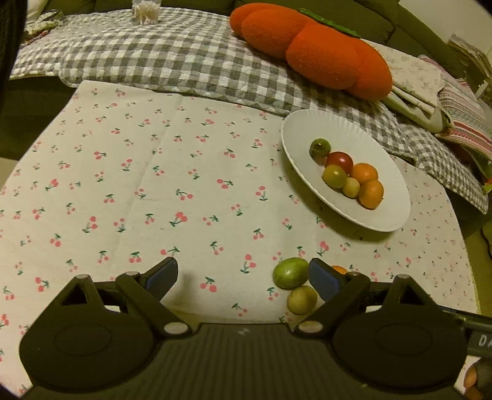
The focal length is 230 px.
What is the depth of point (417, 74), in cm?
44.3
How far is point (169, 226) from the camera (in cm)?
20.3
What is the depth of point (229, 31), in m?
0.421
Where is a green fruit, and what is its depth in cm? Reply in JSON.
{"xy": [291, 273], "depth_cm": 18.3}
